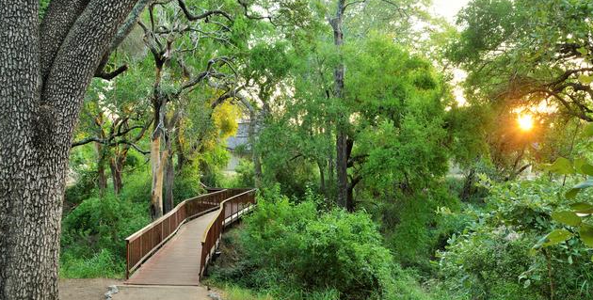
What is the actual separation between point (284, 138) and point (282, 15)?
23.8 ft

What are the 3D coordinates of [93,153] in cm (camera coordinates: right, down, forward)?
(-1257, 21, 2794)

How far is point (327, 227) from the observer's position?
10.4m

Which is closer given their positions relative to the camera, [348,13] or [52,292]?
[52,292]

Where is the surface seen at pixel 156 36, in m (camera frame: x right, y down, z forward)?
(-4.26, -3.49, 13.53)

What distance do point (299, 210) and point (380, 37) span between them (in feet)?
24.6

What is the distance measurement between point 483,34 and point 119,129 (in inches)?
518

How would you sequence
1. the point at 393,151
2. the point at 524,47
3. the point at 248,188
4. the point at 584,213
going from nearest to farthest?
the point at 584,213 < the point at 524,47 < the point at 393,151 < the point at 248,188

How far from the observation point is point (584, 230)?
946 millimetres

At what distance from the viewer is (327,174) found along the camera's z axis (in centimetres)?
2211

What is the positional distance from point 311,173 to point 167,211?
258 inches

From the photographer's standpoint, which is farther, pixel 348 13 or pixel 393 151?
pixel 348 13

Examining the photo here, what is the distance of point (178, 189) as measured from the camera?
23853 millimetres

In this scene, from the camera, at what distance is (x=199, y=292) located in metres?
9.62

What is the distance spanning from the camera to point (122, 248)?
1585cm

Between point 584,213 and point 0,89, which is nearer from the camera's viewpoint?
point 584,213

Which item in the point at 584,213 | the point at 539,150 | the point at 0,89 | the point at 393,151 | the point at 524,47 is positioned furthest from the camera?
the point at 539,150

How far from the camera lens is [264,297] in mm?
9212

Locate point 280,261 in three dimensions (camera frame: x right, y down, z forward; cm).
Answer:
(-41, 286, 1135)

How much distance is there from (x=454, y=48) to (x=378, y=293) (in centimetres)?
818

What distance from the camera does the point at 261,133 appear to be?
688 inches

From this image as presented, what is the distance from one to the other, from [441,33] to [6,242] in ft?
58.4

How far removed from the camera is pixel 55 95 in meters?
4.78
